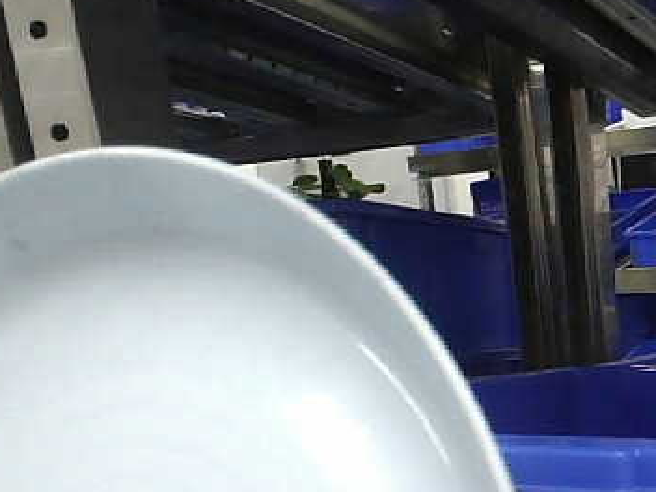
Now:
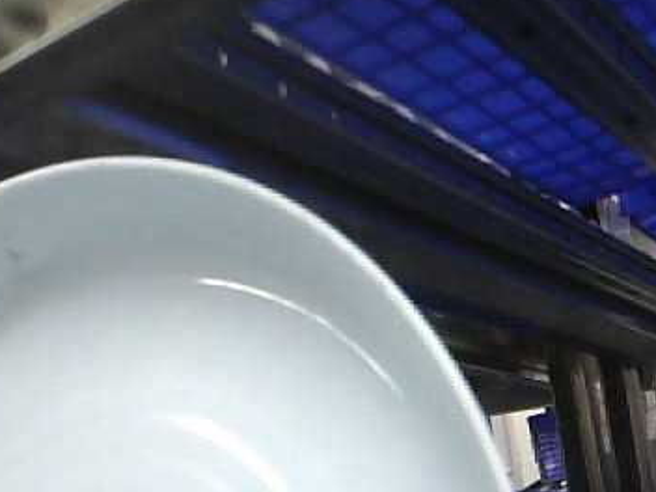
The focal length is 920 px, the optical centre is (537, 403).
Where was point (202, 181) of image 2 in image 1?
moved
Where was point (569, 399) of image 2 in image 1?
[512, 120]
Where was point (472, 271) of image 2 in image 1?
out of view
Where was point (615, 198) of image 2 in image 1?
out of view
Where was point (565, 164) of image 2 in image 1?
out of view
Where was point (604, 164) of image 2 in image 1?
out of view
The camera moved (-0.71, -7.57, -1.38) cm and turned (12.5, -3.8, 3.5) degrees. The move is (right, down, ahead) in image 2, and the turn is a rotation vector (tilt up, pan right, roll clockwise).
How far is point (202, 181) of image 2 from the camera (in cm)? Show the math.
Same point in image 1: it moved, so can't triangulate
Depth ≈ 15.1 cm
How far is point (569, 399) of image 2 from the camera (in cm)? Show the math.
Same point in image 1: (512, 120)
Lens distortion: small
Corrected for the turn = (512, 120) rotated by (-12.5, 3.8, -3.5) degrees = (562, 329)
Shift in y = 329 - 399 = -70 px
Pixels from centre = 329 - 403 = -74 px
Depth = (focal length · move down - pixels from centre · move ahead) / shift = (920 · (-7.57) - (-74) · (-1.38)) / (-70) = (-6964.4 - 102.12) / (-70) = -7066.52 / (-70) = 101.0 cm
